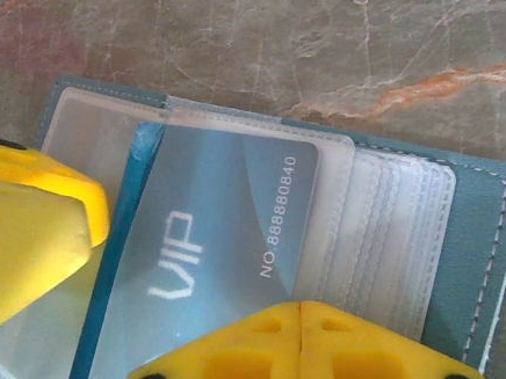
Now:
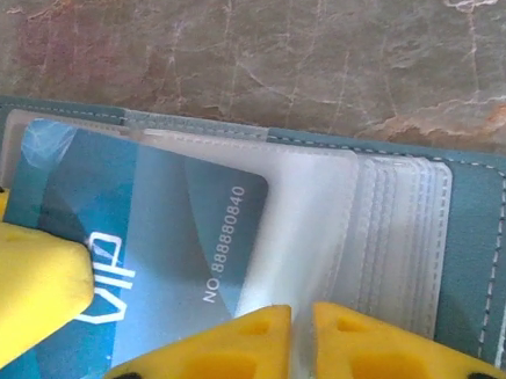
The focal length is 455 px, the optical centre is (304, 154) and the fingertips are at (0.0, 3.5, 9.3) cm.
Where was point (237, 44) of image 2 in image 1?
[166, 39]
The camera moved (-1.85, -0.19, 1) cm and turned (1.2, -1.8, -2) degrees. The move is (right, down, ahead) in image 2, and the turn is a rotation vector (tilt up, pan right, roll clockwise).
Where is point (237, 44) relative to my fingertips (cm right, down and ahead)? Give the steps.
Match in image 1: (166, 39)
Lens distortion: small
Corrected for the turn = (166, 39) rotated by (-1.2, 1.8, 2) degrees = (186, 46)
Shift in x = 186 − 237 = -51 px
Pixels from centre = 186 − 304 = -118 px
Depth = (focal length × move right − pixels from centre × move ahead) ÷ shift = (455 × (-1.85) − (-118) × 1) ÷ (-51) = (-841.75 − (-118)) ÷ (-51) = -723.75 ÷ (-51) = 14.2 cm
Right of the camera = (x − centre x) × depth ÷ focal length = (237 − 304) × 14.2 ÷ 455 = -2.1 cm
Down from the camera = (y − centre y) × depth ÷ focal length = (44 − 154) × 14.2 ÷ 455 = -3.4 cm
From the fingertips = (right, down, depth) − fingertips = (-2.1, -3.4, 14.2) − (0.0, 3.5, 9.3) = (-2.1, -6.9, 4.9) cm
Would the fingertips close on that exact spot? no
